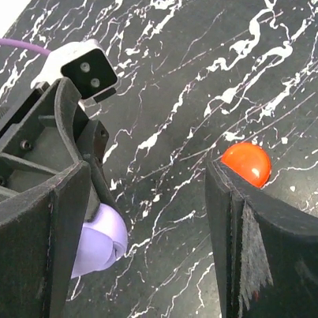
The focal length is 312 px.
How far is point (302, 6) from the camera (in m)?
0.35
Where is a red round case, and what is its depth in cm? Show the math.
Location: (246, 163)
Edges: (230, 146), (270, 176)
Size in pixels = √((270 − 230)² + (176 − 146)²) = 50 px
True size ≈ 4.8 cm
Depth = focal length × true size / size in pixels = 312 × 4.8 / 50 = 30.0 cm
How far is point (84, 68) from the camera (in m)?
0.27
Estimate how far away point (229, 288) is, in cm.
10.1
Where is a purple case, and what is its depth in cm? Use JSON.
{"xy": [99, 240], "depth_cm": 15.0}
